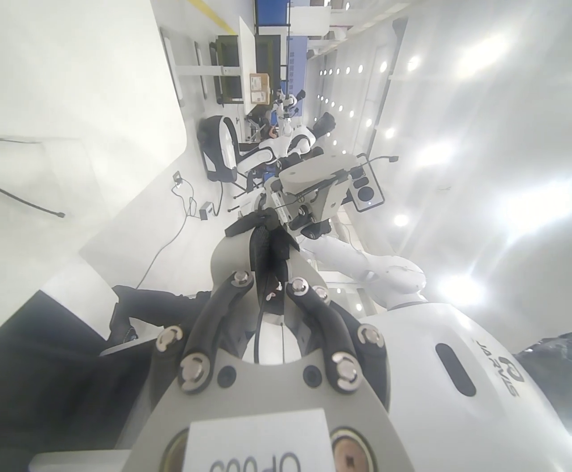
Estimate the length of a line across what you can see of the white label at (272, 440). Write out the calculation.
True span ≈ 3.4 cm
Edges: (188, 440), (330, 440)
Span in the image = 330 − 188 = 142 px
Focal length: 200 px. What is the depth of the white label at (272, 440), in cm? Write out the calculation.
Distance from the camera = focal length × true span ÷ span in the image = 200 × 3.4 ÷ 142 = 4.8 cm
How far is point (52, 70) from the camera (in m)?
0.216
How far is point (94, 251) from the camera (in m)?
0.988
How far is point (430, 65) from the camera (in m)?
3.664
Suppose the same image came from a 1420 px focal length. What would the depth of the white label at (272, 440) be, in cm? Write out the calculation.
Distance from the camera = focal length × true span ÷ span in the image = 1420 × 3.4 ÷ 142 = 34.0 cm
